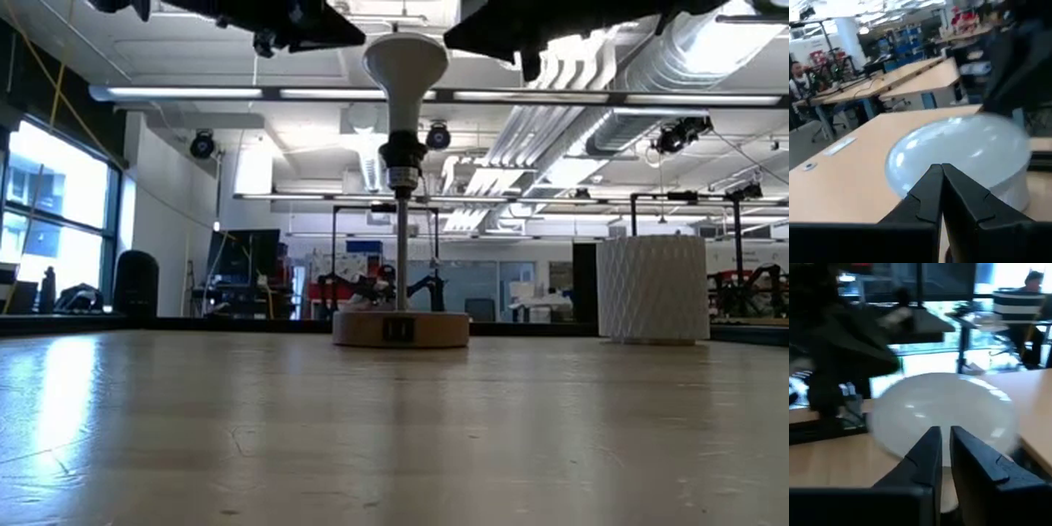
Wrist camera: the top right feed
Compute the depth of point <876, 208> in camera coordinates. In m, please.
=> 0.649
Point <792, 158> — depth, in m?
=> 3.411
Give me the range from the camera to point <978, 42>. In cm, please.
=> 23.9
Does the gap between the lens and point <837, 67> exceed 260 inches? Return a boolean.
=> false
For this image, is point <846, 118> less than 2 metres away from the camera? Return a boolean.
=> false
